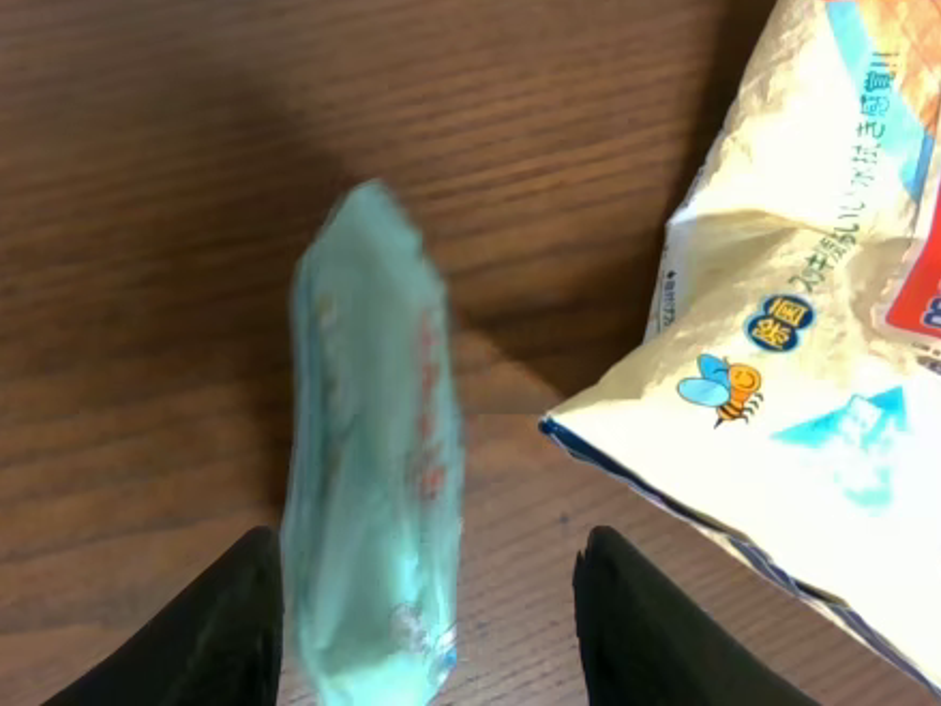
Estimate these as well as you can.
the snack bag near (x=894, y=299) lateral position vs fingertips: right by 115 mm
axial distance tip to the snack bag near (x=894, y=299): 83 mm
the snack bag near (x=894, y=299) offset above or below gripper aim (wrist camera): up by 3 mm
